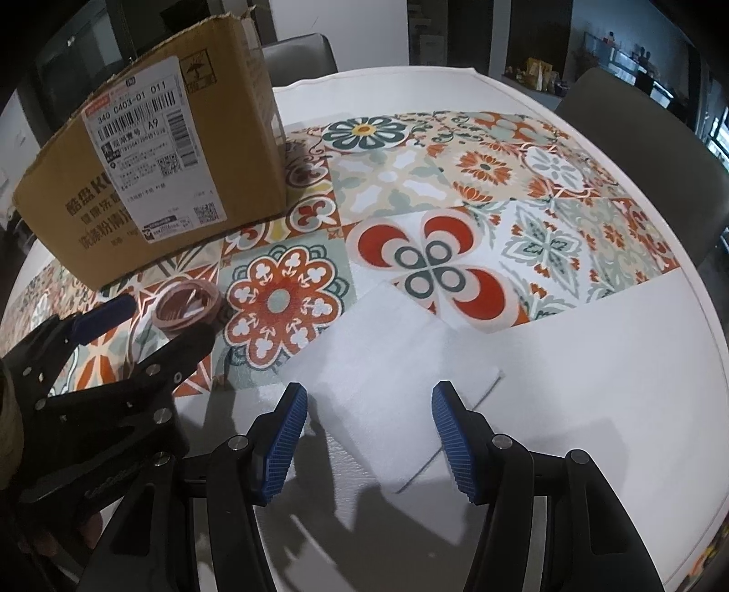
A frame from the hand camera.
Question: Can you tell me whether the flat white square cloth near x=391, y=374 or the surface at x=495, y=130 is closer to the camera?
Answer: the flat white square cloth near x=391, y=374

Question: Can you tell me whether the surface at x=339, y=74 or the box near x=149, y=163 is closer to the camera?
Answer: the box near x=149, y=163

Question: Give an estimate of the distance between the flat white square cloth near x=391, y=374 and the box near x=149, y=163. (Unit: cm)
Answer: about 19.2 cm

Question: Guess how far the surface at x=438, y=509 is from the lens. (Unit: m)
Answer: about 0.101 m

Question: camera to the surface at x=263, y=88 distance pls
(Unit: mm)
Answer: about 138 mm

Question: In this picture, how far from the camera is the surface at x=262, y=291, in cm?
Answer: about 16.3 cm

